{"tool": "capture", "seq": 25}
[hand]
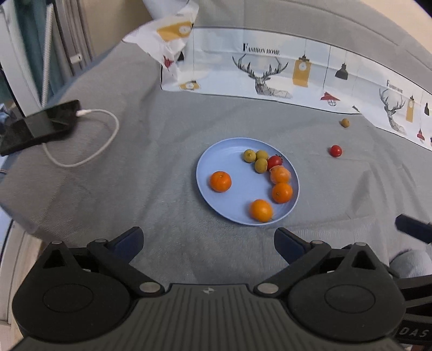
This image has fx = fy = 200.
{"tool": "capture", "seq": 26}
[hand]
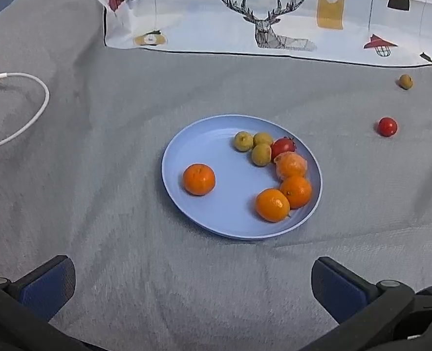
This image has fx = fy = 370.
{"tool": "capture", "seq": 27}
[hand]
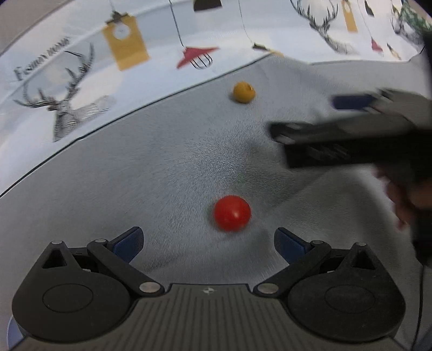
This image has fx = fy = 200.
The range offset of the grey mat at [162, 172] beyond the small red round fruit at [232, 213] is 4.4 cm.
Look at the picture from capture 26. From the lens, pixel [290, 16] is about 72.0 cm away.
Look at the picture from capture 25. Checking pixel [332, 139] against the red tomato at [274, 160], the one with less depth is the red tomato at [274, 160].
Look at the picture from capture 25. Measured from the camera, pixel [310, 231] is 32.0 cm away.
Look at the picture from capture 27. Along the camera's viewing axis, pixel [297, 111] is 22.5 cm out.
